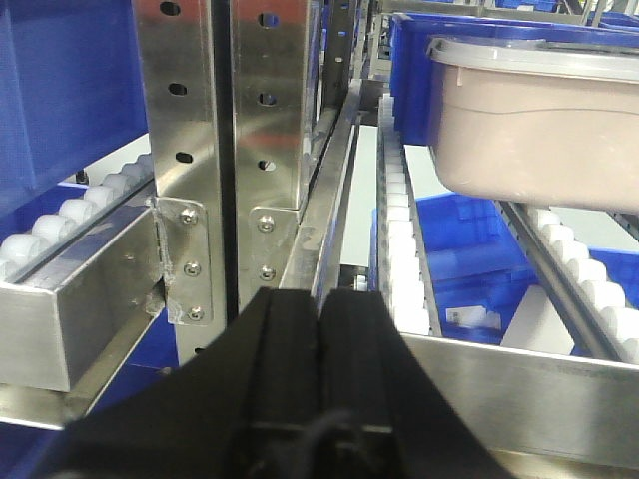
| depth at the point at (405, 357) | 8.6 centimetres |
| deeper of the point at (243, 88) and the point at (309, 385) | the point at (243, 88) |
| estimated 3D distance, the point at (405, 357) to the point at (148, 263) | 31.2 centimetres |
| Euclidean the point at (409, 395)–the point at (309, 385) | 1.6 centimetres |
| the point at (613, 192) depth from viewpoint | 47.2 centimetres |
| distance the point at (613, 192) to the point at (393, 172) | 22.3 centimetres |
